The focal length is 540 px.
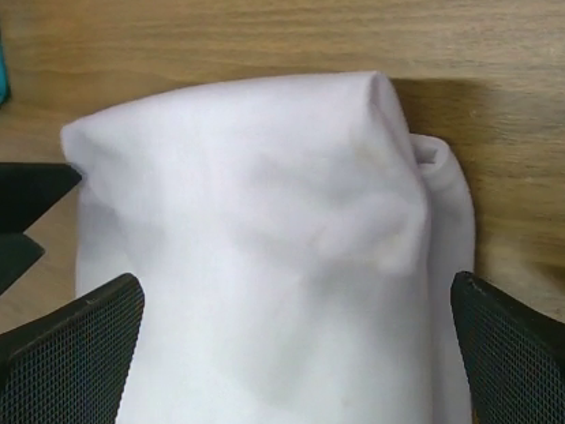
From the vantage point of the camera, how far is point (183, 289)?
24.6 centimetres

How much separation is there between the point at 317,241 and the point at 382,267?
2.7 centimetres

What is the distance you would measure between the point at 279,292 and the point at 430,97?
3.42 inches

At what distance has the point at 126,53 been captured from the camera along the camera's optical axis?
0.988ft

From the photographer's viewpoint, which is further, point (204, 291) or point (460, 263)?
point (204, 291)

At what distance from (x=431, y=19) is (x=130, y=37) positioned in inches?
7.33

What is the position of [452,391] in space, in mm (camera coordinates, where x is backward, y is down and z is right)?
(-178, 61, 58)

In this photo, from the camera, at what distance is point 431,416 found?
16.5 centimetres

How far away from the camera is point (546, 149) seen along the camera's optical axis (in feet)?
0.477

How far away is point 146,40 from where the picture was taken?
0.931ft

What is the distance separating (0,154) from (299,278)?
402 millimetres

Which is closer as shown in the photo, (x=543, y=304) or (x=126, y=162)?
(x=543, y=304)

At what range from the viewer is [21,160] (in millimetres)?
454

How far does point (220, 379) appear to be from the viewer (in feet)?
0.731

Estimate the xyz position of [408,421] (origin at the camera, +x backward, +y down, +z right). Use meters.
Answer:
(-0.162, 0.065, 0.039)

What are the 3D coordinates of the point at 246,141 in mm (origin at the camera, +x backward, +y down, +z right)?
(-202, -27, -13)

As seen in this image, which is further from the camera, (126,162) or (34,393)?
(126,162)

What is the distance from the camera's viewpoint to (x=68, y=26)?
1.134 feet

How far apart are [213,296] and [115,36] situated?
0.553ft

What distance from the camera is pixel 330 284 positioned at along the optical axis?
0.178 m

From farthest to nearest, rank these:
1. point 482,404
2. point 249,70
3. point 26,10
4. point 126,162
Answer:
point 26,10 → point 126,162 → point 249,70 → point 482,404

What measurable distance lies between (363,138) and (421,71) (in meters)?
0.037

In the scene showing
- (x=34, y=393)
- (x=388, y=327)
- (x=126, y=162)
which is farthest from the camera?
(x=126, y=162)
